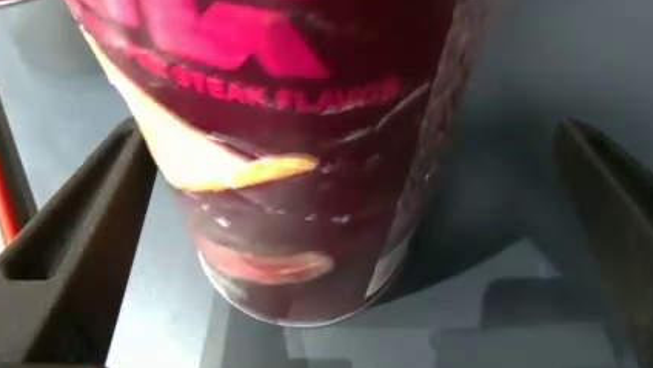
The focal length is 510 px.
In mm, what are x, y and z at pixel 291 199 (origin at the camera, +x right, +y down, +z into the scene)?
(-6, 3, 92)

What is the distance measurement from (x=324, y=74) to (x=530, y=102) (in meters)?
0.157

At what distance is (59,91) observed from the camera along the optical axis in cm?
20.7

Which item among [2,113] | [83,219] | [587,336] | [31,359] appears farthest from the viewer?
[2,113]

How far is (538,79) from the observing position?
203mm

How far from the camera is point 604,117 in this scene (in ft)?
0.639

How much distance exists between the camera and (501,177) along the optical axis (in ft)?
0.601

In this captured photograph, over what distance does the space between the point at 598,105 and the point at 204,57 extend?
0.600ft

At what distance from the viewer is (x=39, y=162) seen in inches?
7.45

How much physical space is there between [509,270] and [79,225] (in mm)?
132

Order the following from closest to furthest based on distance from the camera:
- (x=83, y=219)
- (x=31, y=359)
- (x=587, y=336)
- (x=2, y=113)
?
1. (x=31, y=359)
2. (x=83, y=219)
3. (x=587, y=336)
4. (x=2, y=113)

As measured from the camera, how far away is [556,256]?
0.558 feet

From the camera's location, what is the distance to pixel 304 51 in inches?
2.37

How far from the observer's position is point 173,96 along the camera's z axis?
0.227 ft

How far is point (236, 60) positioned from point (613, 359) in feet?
0.500

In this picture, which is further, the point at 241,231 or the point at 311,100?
the point at 241,231

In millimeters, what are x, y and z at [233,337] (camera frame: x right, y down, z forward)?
(-28, 47, 158)

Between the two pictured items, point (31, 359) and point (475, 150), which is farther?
point (475, 150)

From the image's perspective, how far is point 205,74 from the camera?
0.064 meters

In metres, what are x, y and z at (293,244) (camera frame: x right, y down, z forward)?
(-0.007, 0.013, 0.108)

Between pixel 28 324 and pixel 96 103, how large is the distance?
0.154 metres

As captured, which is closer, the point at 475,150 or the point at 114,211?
the point at 114,211
